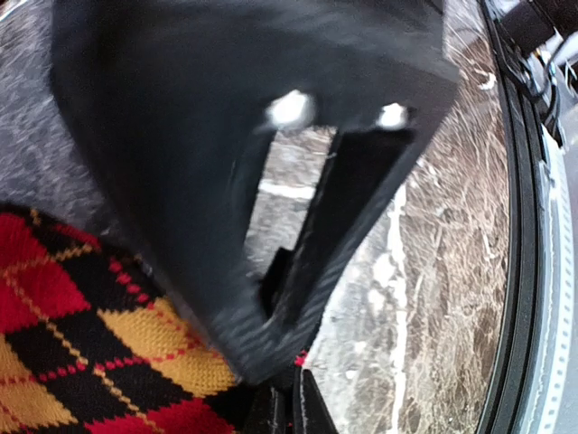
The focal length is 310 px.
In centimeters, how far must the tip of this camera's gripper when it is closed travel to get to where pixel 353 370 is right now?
3.3

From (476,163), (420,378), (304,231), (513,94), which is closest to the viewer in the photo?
(304,231)

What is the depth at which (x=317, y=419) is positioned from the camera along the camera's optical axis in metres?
0.060

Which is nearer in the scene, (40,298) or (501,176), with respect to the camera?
(40,298)

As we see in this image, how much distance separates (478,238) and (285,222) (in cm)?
11.8

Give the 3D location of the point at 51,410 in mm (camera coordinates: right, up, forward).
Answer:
(-71, -59, 64)

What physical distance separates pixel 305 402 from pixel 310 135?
104 mm

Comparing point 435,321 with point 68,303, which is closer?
point 68,303

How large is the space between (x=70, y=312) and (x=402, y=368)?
0.128 meters

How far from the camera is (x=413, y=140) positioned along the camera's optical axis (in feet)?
0.166

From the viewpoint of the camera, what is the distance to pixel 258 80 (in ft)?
0.105

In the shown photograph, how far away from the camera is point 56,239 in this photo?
0.267ft

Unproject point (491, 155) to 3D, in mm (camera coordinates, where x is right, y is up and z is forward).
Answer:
(149, 45, 183)

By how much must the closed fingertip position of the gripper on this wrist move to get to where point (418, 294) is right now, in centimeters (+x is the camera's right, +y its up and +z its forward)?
(6.0, 1.7, 3.9)

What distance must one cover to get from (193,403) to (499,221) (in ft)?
0.643

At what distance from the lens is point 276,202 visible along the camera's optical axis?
0.118 m

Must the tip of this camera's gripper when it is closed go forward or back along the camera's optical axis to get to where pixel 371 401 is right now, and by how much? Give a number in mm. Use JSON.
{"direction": "forward", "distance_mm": 18}

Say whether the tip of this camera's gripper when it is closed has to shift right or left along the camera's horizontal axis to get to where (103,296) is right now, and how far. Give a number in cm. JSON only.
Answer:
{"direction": "left", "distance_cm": 5.6}

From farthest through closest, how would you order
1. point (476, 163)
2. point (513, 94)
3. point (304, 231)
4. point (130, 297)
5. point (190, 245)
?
1. point (513, 94)
2. point (476, 163)
3. point (130, 297)
4. point (304, 231)
5. point (190, 245)

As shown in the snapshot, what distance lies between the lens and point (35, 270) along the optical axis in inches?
2.96

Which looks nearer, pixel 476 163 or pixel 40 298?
pixel 40 298

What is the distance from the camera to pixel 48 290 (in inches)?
2.96

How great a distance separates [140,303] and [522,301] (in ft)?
0.707

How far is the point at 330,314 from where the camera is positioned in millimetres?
113

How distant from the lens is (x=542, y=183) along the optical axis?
0.676 feet

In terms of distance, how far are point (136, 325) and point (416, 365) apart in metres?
0.115

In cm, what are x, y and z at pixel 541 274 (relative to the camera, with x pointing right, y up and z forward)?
(19.4, -4.2, 17.2)
